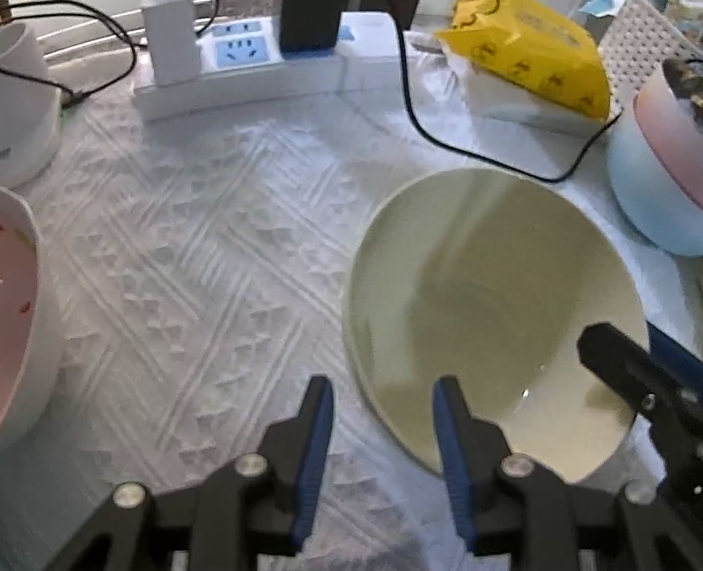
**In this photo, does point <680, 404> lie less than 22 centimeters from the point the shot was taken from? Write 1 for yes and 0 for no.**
1

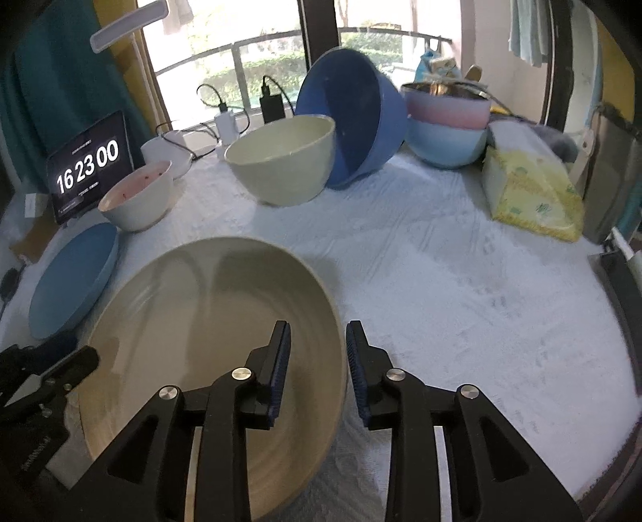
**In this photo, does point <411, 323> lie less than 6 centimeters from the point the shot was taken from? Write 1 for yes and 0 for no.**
0

